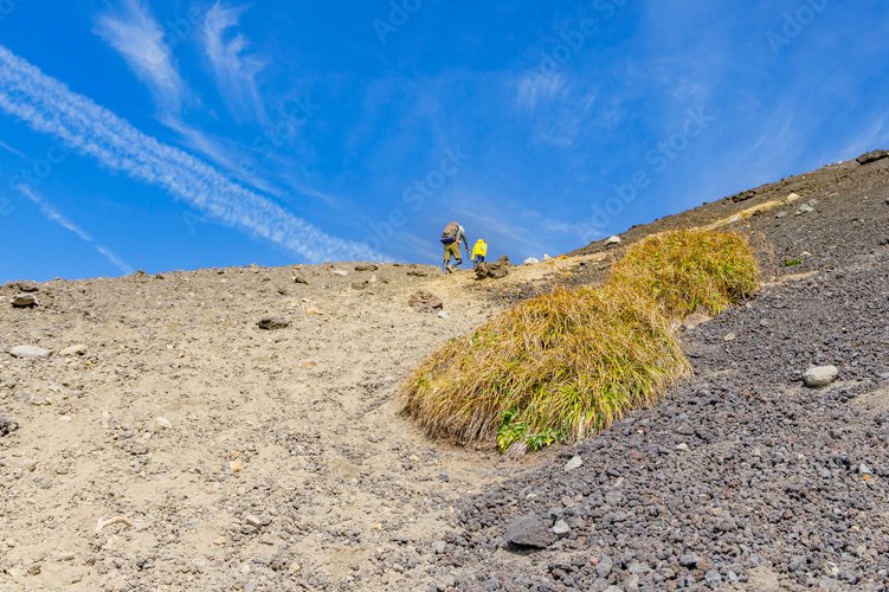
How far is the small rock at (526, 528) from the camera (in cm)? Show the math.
Endpoints: (505, 539), (554, 539)
True size ≈ 32.2 cm
Size in the image = 554 - 505 = 49 px
Focal length ≈ 640 px
Distance = focal length × true size / size in the image = 640 × 32.2 / 49 = 420.6 cm
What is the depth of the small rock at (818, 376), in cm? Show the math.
Endpoints: (802, 377), (839, 375)
True size ≈ 31.4 cm
Size in the image = √((839 - 802)² + (377 - 375)²) = 37 px
Distance = focal length × true size / size in the image = 640 × 31.4 / 37 = 543.1 cm
